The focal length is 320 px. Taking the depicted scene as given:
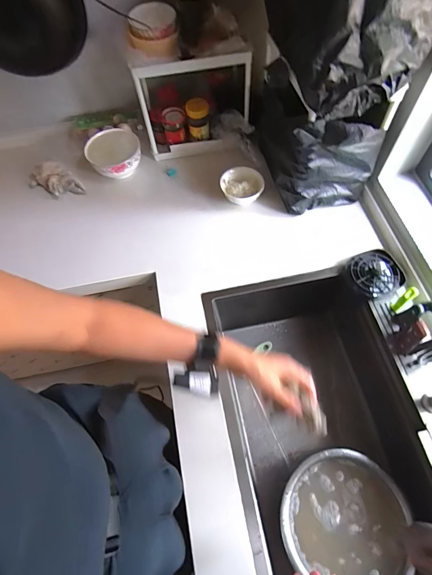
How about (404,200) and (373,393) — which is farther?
(373,393)

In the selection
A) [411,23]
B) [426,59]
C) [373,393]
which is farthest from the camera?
[373,393]

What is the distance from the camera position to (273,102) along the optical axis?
0.808 meters

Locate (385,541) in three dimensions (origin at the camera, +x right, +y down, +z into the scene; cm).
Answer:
(35.2, 53.0, 67.4)

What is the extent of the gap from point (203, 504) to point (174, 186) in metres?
0.810

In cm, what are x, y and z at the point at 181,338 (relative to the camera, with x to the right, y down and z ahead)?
(-4.9, 7.3, 46.9)

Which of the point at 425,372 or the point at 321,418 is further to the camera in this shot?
the point at 425,372

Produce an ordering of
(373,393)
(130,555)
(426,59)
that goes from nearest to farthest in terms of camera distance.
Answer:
(130,555), (426,59), (373,393)

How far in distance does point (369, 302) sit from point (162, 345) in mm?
522

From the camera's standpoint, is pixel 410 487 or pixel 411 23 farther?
pixel 410 487

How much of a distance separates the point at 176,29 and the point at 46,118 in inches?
19.51

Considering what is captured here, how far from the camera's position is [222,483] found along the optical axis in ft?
1.993

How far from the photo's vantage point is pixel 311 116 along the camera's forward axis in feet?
2.081

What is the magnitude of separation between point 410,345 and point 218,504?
19.40 inches

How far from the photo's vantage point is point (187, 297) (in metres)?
1.046

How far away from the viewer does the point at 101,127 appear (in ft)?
3.165

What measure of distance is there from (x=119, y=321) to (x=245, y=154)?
28.46 inches

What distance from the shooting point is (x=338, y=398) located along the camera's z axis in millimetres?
1032

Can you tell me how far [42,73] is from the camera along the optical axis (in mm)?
887

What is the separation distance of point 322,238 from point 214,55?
559mm

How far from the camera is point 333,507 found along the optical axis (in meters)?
0.698

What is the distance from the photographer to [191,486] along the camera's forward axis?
0.600 meters

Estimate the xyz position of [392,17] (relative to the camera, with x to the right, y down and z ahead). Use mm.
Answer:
(257, -395, 473)
